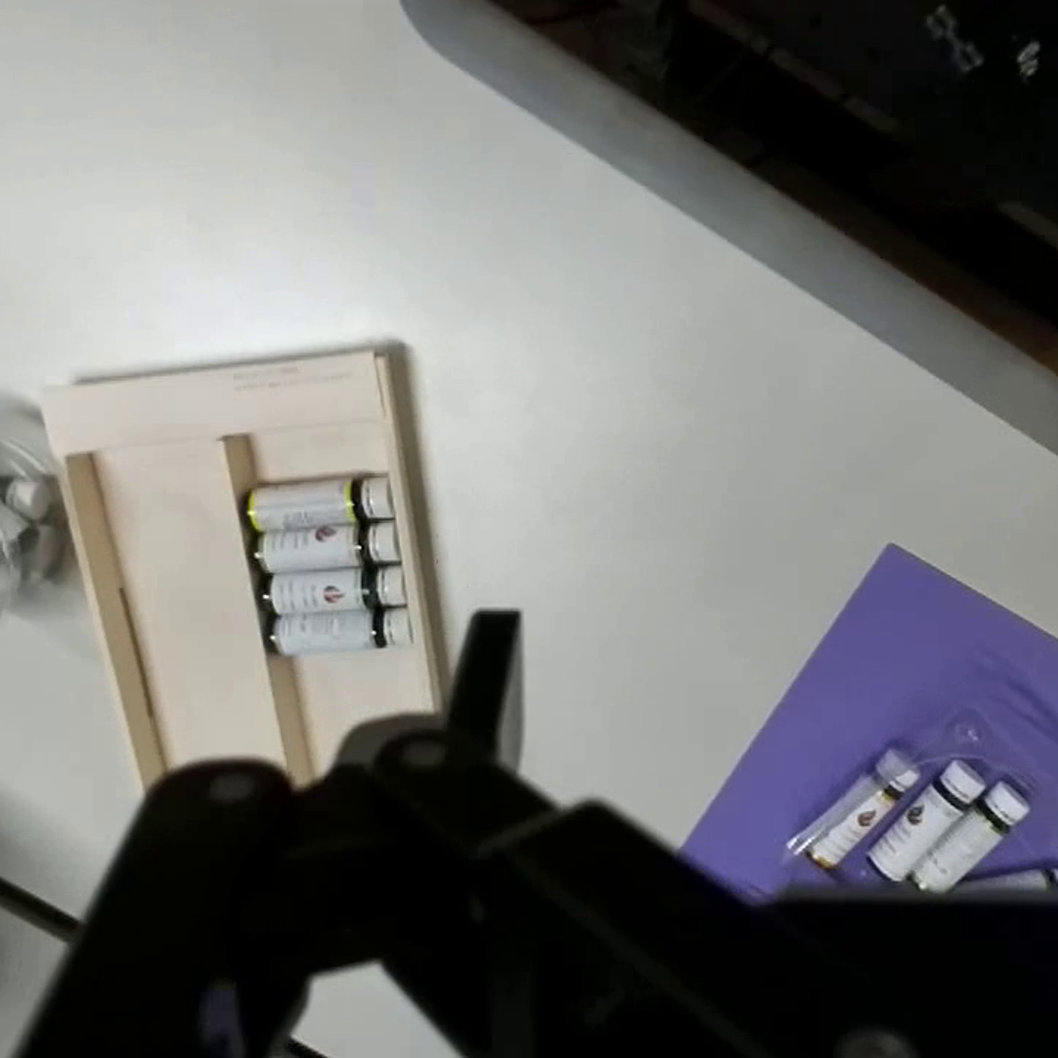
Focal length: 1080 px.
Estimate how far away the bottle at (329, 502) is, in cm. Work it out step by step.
Actual size: about 7.8 cm
Edge pixels: (246, 510), (390, 497)
Apparent size = sqrt((390 - 246)^2 + (510 - 497)^2) = 145 px
Depth = focal length * actual size / apparent size = 1080 * 7.8 / 145 = 58.1 cm
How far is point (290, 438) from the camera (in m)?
0.586
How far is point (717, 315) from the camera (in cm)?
55.9
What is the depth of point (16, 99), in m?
0.544
